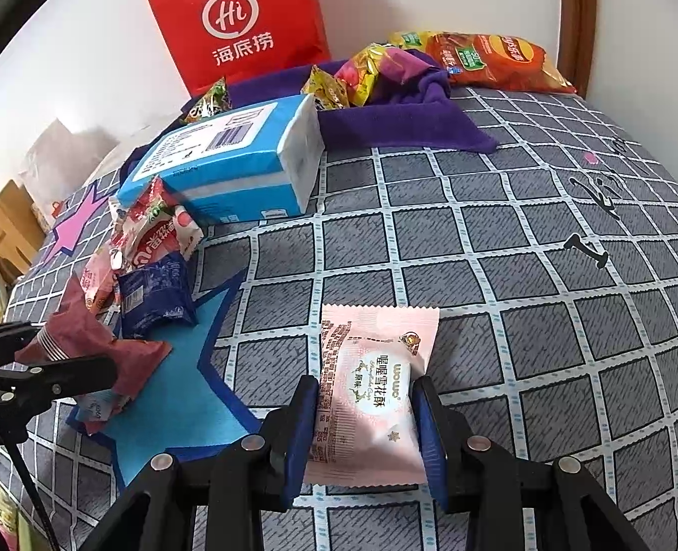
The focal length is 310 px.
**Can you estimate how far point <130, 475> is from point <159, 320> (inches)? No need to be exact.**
Just about 4 inches.

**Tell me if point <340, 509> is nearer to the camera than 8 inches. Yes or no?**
yes

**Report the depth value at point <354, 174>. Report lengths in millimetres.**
224 millimetres.

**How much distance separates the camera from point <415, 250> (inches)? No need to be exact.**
Close to 7 inches.

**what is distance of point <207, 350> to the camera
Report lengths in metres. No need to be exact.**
About 0.15 metres.

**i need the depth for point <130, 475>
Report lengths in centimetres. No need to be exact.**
The camera is 11 centimetres from point <130, 475>.

